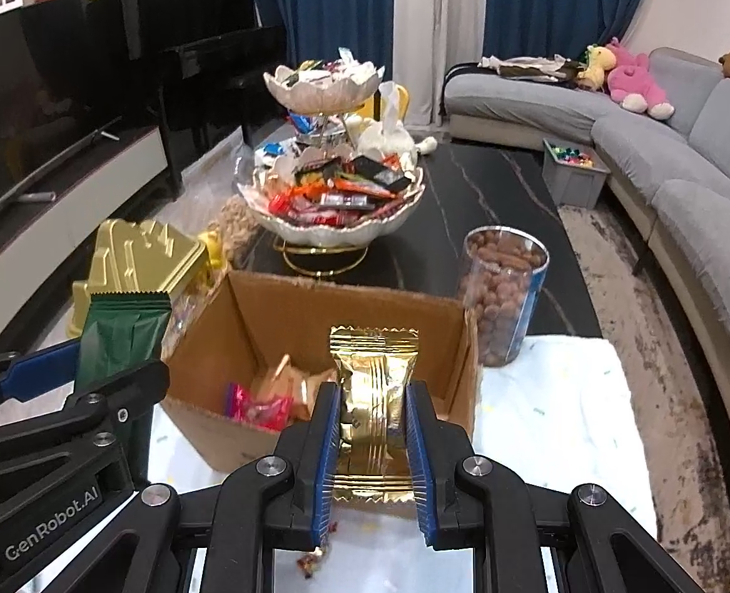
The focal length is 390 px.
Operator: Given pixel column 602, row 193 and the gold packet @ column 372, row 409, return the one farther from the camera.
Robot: pixel column 602, row 193
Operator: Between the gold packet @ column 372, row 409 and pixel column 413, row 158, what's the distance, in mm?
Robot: 584
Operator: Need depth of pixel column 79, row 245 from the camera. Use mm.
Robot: 1134
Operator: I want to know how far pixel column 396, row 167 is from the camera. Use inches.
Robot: 23.5
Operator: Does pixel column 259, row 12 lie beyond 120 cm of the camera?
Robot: yes
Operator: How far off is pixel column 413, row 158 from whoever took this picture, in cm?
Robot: 62.6
